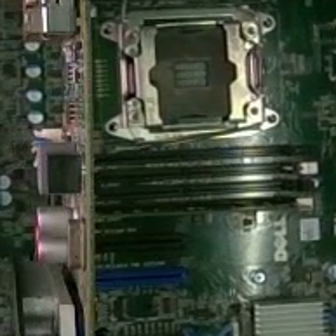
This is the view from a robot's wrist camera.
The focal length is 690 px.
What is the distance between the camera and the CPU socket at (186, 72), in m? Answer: Roughly 0.408 metres from the viewpoint.
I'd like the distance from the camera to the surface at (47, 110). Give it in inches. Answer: Roughly 15.4 inches from the viewpoint.
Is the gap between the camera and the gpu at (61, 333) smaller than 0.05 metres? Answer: no
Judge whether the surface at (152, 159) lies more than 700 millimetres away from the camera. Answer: no
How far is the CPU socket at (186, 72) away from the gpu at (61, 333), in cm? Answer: roughly 29.3 centimetres
